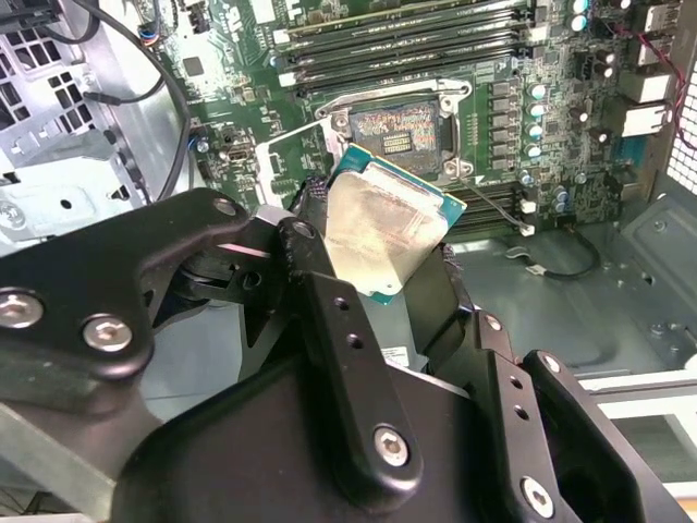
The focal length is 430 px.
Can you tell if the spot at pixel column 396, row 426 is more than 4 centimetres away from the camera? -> yes
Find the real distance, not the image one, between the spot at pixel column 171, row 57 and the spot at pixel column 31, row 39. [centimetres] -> 8 centimetres
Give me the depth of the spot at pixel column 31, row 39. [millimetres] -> 253 millimetres
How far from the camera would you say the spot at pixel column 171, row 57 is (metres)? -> 0.27 metres
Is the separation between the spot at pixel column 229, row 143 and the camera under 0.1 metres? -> no
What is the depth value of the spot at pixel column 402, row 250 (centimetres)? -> 15 centimetres
